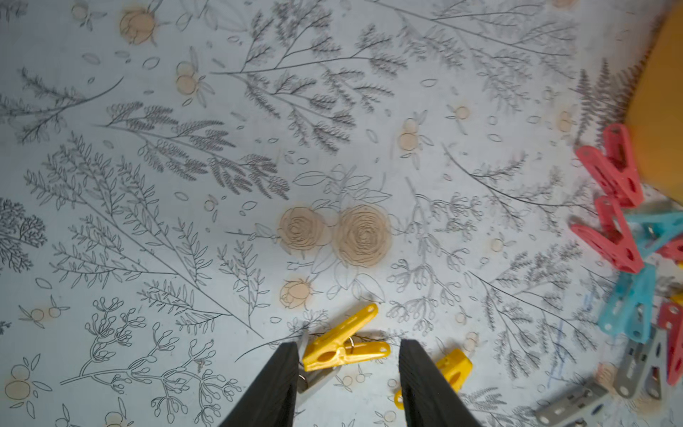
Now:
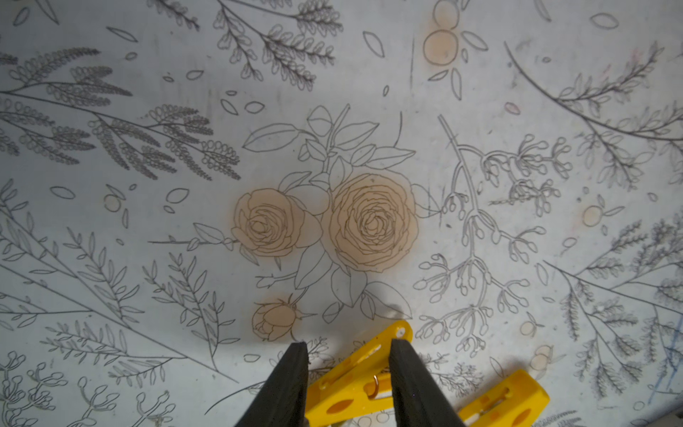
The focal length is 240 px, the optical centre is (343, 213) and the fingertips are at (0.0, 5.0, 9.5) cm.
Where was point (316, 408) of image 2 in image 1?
[310, 356]
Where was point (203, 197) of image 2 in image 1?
[264, 208]
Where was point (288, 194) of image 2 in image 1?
[315, 212]
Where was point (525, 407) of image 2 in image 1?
[457, 370]
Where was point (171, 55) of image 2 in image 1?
[262, 129]
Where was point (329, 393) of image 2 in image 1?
[320, 347]
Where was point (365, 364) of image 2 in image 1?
[345, 330]
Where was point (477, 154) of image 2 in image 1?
[427, 200]
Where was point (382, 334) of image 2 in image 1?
[361, 310]
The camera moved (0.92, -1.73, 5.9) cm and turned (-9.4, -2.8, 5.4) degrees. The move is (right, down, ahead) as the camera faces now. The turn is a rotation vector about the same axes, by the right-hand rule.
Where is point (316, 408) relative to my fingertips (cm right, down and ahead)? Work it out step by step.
Same point in image 1: (310, 356)
Lens distortion: small
With the camera's turn undone = (310, 356) rotated by (9.4, 2.8, -5.4) degrees = (335, 308)
Disparity in y = 308 − 408 = -100 px
Pixels from centre = 308 − 213 = 95 px
Depth = (focal length × move down − pixels from centre × move ahead) ÷ disparity = (240 × (-1.73) − 95 × 5.9) ÷ (-100) = (-415.2 − 560.5) ÷ (-100) = -975.7 ÷ (-100) = 9.8 cm
Right of the camera ≈ -1.1 cm
Down from the camera ≈ 7.4 cm
Offset = (right, down, depth) − fingertips = (-1.1, 7.4, 9.8) − (0.0, 5.0, 9.5) = (-1.1, 2.4, 0.3) cm
Would the fingertips close on that exact spot? no
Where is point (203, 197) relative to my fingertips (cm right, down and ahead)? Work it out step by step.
Same point in image 1: (264, 208)
Lens distortion: small
With the camera's turn undone = (264, 208) rotated by (9.4, 2.8, -5.4) degrees = (274, 176)
Disparity in x = 274 − 203 = 71 px
Pixels from centre = 274 − 343 = -69 px
Depth = (focal length × move right − pixels from centre × move ahead) ÷ disparity = (240 × 0.92 − (-69) × 5.9) ÷ 71 = (220.8 − (-407.1)) ÷ 71 = 627.9 ÷ 71 = 8.8 cm
Right of the camera = (x − centre x) × depth ÷ focal length = (203 − 343) × 8.8 ÷ 240 = -5.1 cm
Down from the camera = (y − centre y) × depth ÷ focal length = (197 − 213) × 8.8 ÷ 240 = -0.6 cm
Offset = (right, down, depth) − fingertips = (-5.1, -0.6, 8.8) − (0.0, 5.0, 9.5) = (-5.1, -5.6, -0.7) cm
Would the fingertips close on that exact spot? no
